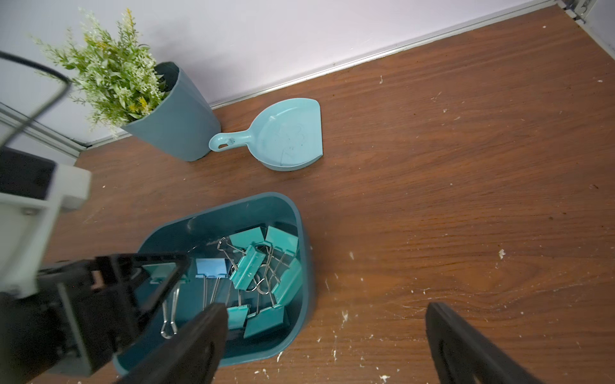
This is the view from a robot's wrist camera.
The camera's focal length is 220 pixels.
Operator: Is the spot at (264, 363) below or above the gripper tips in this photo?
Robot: The spot at (264, 363) appears below the gripper tips in the photo.
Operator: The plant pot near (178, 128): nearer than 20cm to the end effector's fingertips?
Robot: No
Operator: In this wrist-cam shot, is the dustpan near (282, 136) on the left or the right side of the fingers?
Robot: Left, as far as I can tell.
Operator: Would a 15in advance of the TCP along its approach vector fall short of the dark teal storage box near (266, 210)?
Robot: No
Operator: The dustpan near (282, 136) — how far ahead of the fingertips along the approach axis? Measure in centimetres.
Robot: Looks like 34.1cm.
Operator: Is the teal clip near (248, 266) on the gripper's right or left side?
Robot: That's left.
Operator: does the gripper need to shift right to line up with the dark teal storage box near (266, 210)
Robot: No
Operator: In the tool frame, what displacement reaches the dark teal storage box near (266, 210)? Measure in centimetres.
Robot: You'd move 6.8cm left, 6.7cm down and 19.6cm forward.
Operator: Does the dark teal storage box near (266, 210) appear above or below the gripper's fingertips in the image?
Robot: In the image, the dark teal storage box near (266, 210) is above the gripper's fingertips.
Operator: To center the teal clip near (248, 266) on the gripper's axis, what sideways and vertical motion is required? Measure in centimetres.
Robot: Go 9.0cm left and 12.7cm down.
